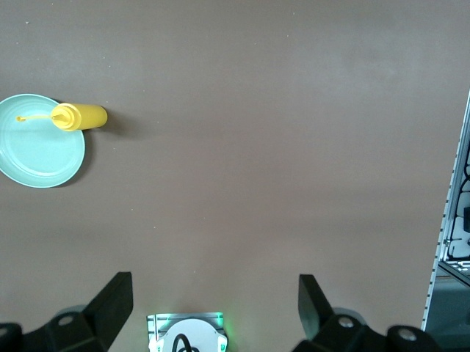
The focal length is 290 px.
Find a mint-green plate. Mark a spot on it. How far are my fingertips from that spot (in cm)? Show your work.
Where the fingertips would meet: pixel (218, 280), depth ≈ 16.4 cm
Mint-green plate: pixel (41, 155), depth ≈ 61.7 cm
Forward = object depth − fingertip depth = 61.7 − 16.4 = 45.3 cm
Right of the fingertips ≈ -41.8 cm
Down from the fingertips ≈ -10.7 cm
Straight-line distance = √(forward² + right² + down²) = √(45.3² + (-41.8)² + (-10.7)²) = 62.6 cm
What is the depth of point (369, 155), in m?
0.680
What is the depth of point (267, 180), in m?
0.675
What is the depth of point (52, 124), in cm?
60.5
